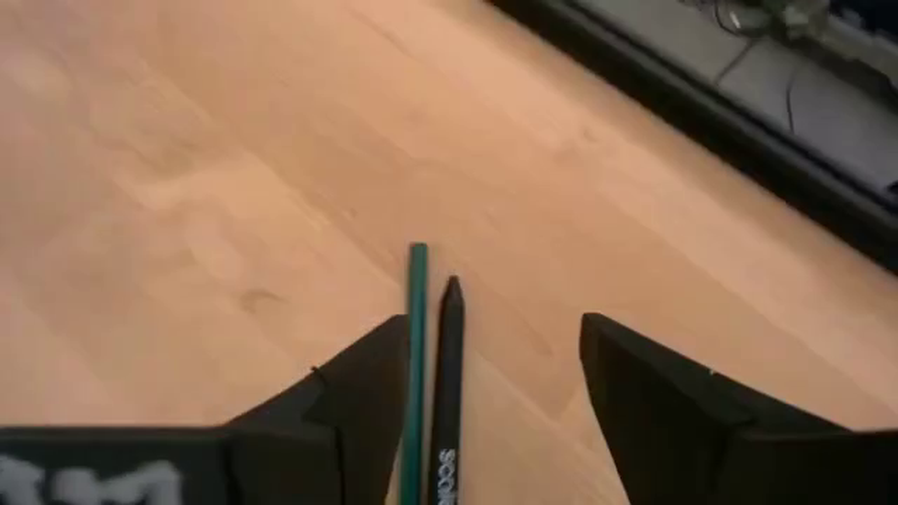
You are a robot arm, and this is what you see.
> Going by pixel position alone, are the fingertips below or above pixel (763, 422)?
Above
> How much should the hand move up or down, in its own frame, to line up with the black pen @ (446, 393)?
4.4 centimetres down
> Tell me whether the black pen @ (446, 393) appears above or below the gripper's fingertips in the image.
Below
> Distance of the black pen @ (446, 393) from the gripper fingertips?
Roughly 5.7 centimetres
